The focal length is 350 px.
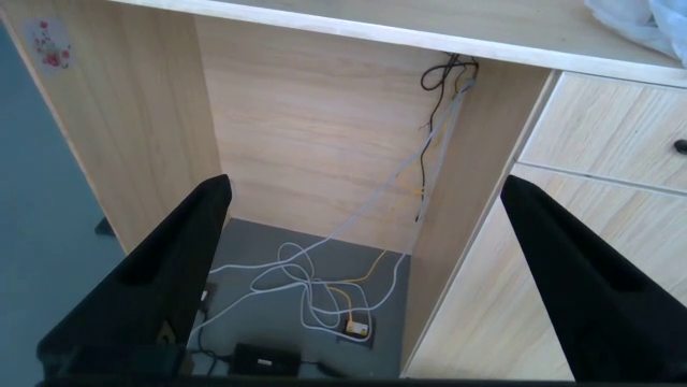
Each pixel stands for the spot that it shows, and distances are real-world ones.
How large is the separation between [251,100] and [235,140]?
16.3cm

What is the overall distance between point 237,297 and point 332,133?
24.72 inches

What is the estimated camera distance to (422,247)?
3.470 feet

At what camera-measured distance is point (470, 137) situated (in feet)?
2.42

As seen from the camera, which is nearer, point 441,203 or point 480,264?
point 480,264

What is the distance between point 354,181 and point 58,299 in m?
1.07

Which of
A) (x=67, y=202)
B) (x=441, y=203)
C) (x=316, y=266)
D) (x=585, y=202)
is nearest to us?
(x=585, y=202)

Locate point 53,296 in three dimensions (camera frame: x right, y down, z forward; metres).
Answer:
(-0.987, 0.324, 1.184)

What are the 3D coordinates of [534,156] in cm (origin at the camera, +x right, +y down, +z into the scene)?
(25.1, -5.8, 46.8)

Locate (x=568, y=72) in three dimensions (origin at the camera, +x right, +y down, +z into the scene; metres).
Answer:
(0.250, -0.143, 0.394)

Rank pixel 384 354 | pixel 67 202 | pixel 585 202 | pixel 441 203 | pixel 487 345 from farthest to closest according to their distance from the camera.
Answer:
pixel 67 202 → pixel 384 354 → pixel 441 203 → pixel 487 345 → pixel 585 202

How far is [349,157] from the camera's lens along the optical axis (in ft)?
3.55

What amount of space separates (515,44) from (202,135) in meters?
0.89

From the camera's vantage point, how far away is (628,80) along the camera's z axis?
390 mm

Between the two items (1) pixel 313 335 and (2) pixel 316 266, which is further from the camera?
(2) pixel 316 266

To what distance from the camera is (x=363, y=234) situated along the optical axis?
1.30 meters

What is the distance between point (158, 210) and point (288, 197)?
17.01 inches

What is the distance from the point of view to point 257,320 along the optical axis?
1.13 metres

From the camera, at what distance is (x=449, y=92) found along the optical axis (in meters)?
0.89

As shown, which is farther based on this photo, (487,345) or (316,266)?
(316,266)

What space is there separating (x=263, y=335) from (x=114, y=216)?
0.57 metres

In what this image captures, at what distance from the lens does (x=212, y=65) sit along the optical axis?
0.96 m

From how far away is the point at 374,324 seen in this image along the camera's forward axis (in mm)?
1128
